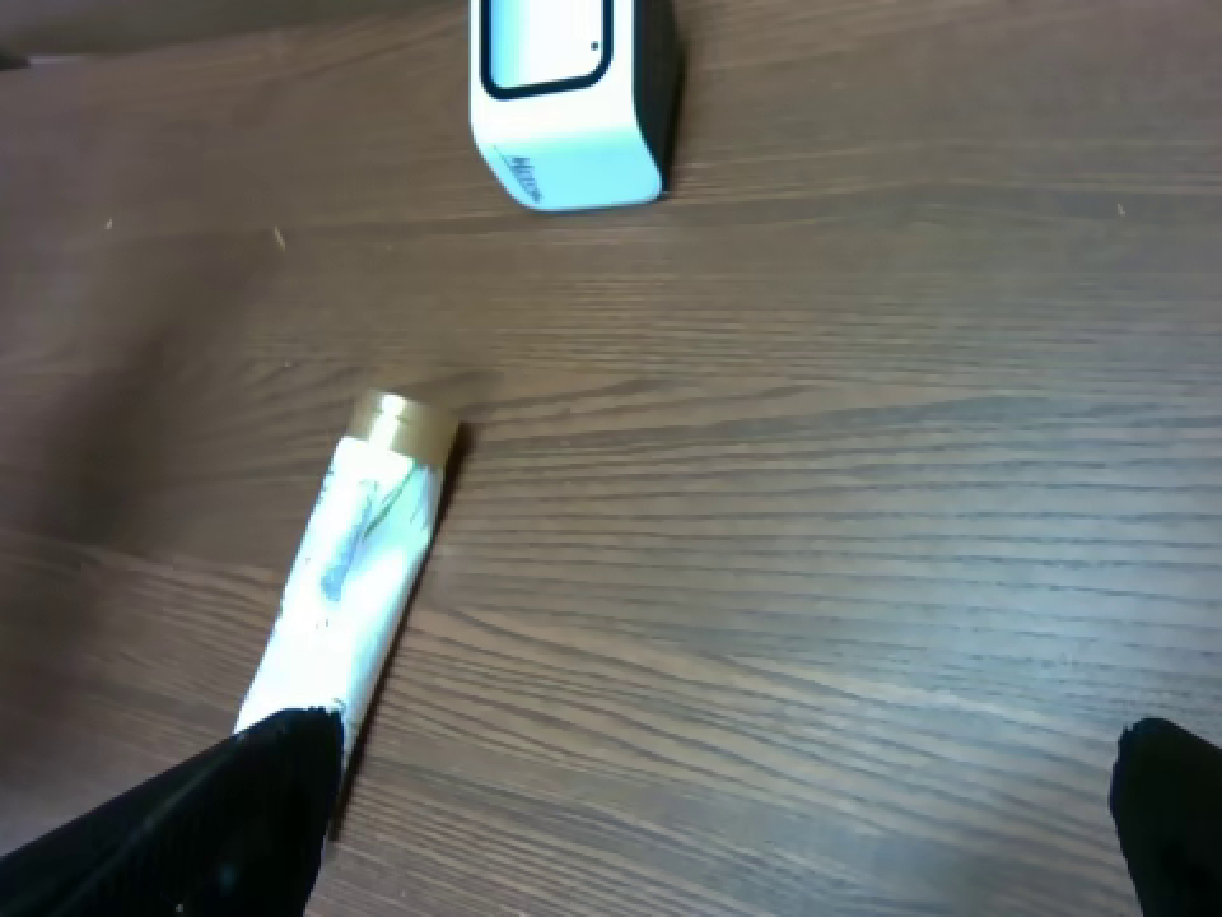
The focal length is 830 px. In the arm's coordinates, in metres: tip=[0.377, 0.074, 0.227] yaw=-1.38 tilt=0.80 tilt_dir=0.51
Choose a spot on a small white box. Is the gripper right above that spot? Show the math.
Small white box: pixel (576, 59)
Where the gripper would land: (921, 737)
Error right in the picture ≈ -0.132 m
Error up in the picture ≈ 0.295 m
Picture right, in the arm's axes = (cos(yaw), sin(yaw)) = (cos(-1.38), sin(-1.38)) = (0.190, -0.982)
Picture up, in the arm's axes = (-sin(yaw), cos(yaw)) = (0.982, 0.190)
Move = error right * picture right + error up * picture up = -0.132 * (0.190, -0.982) + 0.295 * (0.982, 0.190) = (0.265, 0.186) m
New position = tip + move = (0.377, 0.074) + (0.265, 0.186) = (0.642, 0.260) m
Length of the move = sqrt(0.265^2 + 0.186^2) = 0.324 m
Lined up (within 0.02 m)? 0.324 >= 0.02, so no
